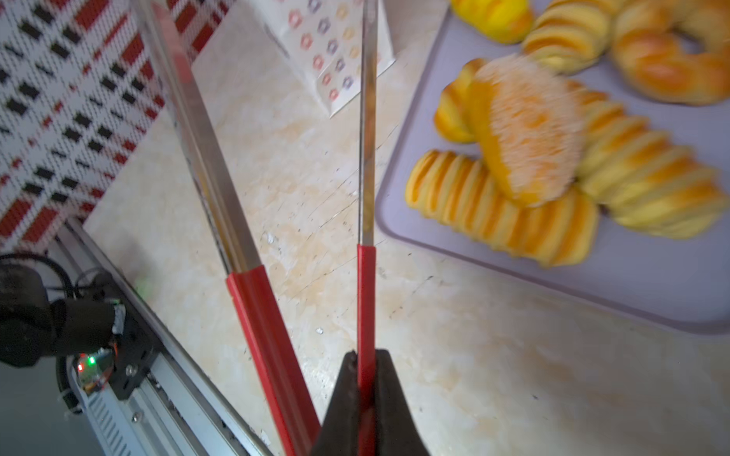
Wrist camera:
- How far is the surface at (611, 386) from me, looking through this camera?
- 7.0 in
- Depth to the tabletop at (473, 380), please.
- 8.1 in
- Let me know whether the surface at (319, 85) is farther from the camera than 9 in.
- yes
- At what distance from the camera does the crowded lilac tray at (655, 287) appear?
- 7.1 in
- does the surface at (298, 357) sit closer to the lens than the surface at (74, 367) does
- yes
